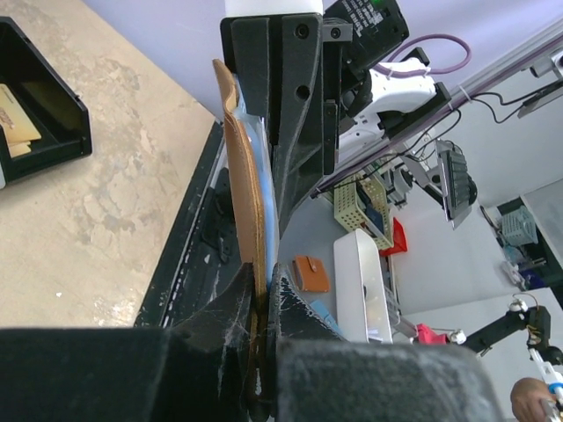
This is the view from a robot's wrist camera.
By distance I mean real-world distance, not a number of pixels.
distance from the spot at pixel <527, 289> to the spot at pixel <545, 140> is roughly 1.1 metres
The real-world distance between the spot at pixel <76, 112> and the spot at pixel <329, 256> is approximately 0.6 metres.
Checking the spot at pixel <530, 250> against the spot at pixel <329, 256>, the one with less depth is the spot at pixel <329, 256>.
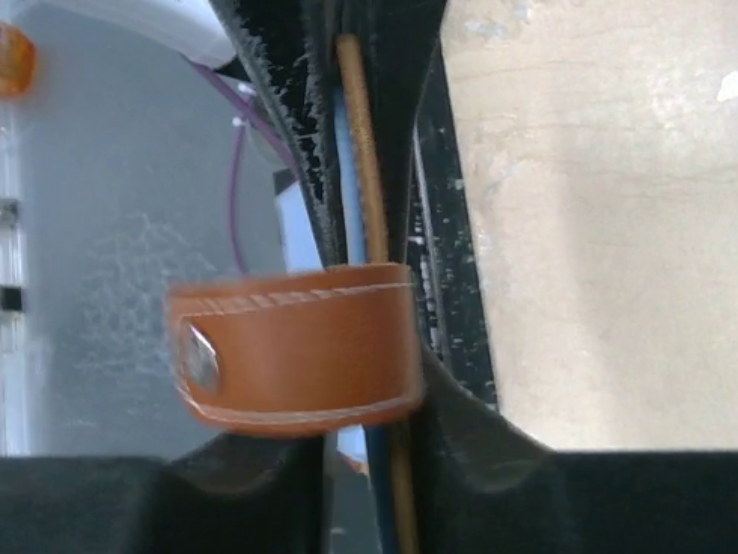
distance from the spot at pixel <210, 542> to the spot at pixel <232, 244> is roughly 0.5 metres
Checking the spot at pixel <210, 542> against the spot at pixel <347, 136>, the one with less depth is the spot at pixel <210, 542>.
